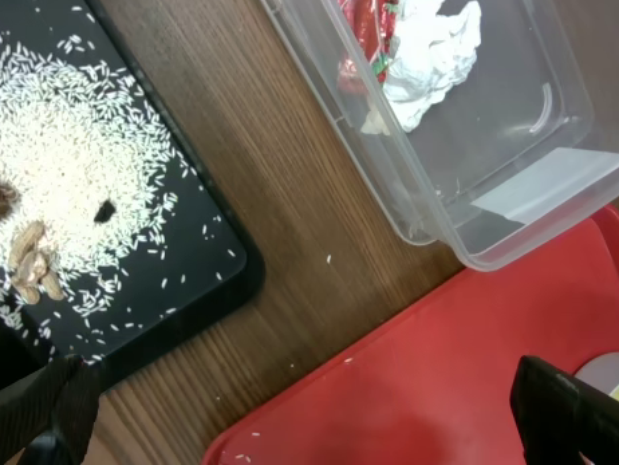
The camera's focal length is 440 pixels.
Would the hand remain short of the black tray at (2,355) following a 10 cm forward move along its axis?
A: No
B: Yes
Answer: B: Yes
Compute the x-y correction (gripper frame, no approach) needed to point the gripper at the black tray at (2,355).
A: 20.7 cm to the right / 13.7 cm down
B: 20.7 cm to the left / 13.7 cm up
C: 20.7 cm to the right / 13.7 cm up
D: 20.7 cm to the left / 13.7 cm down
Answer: D: 20.7 cm to the left / 13.7 cm down
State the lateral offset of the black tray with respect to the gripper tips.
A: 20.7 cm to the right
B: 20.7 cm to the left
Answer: B: 20.7 cm to the left
